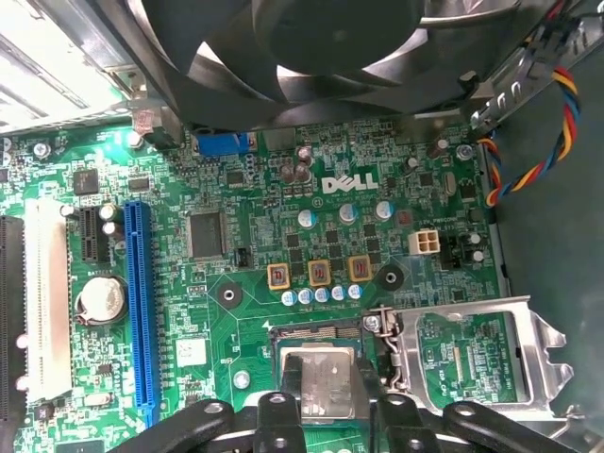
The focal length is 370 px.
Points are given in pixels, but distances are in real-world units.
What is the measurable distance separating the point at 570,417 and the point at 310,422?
100mm

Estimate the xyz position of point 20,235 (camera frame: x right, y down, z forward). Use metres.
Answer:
(-0.129, 0.002, 0.169)

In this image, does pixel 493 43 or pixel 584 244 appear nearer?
pixel 493 43

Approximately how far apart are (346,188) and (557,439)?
131mm

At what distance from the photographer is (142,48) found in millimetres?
82

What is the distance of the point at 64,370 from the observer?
6.40 inches

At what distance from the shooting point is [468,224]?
174 millimetres

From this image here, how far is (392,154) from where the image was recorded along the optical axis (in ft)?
0.584

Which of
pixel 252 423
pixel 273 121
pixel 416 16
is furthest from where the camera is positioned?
pixel 273 121

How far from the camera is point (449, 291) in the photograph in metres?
0.171

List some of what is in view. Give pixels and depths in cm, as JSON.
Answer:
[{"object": "cpu", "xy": [323, 377], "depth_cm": 15.7}, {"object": "round coin battery", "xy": [100, 299], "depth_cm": 16.4}, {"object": "large black fan", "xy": [311, 47], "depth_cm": 8.5}, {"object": "socket", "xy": [316, 332], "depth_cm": 16.5}]

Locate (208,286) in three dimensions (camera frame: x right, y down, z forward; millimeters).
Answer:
(-43, 25, 171)

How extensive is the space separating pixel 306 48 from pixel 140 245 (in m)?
0.116

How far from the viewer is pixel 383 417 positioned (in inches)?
4.11

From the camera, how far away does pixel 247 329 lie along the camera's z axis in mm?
169

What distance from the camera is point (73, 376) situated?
16.7 cm

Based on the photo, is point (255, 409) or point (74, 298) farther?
point (74, 298)

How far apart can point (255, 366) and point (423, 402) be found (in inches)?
2.92
